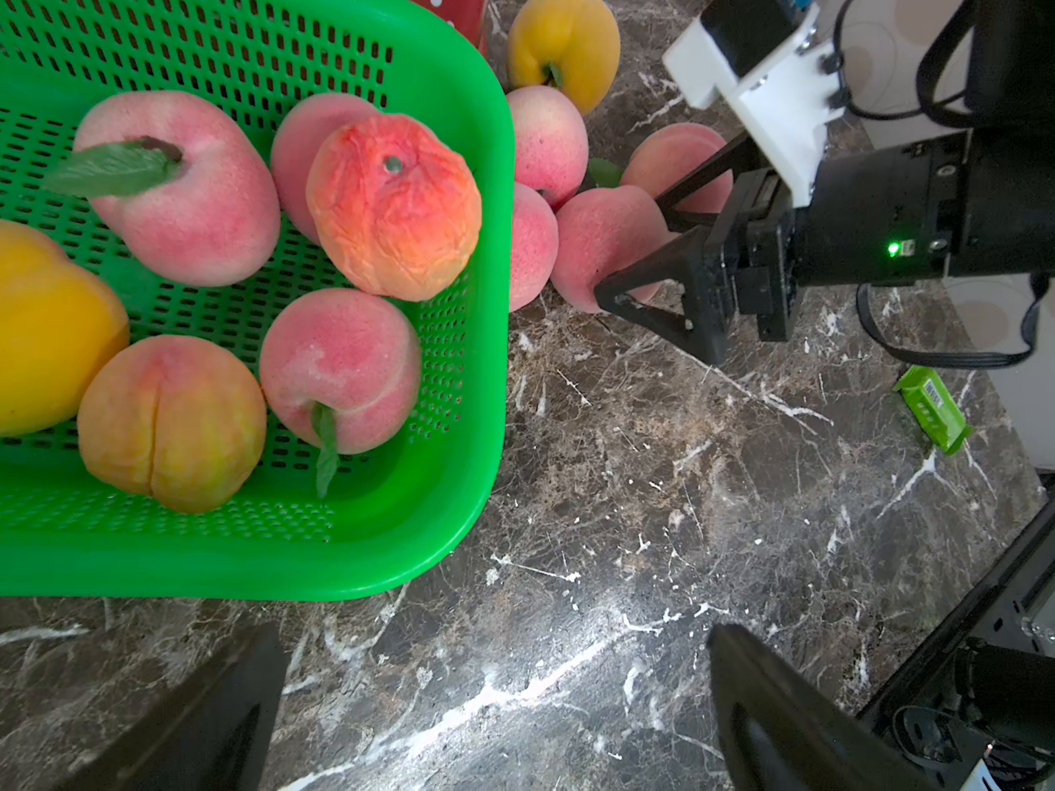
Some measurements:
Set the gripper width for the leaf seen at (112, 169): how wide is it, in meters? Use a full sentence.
A grasp on the leaf seen at (112, 169) requires a jaw opening of about 0.020 m.
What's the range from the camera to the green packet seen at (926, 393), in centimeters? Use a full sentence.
The range from the camera to the green packet seen at (926, 393) is 42.8 cm.
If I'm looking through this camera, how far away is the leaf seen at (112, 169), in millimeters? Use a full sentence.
From the viewpoint of this photo, the leaf seen at (112, 169) is 180 mm away.
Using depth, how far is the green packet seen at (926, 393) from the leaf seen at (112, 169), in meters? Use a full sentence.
Measured point to point, the green packet seen at (926, 393) and the leaf seen at (112, 169) are 0.632 m apart.
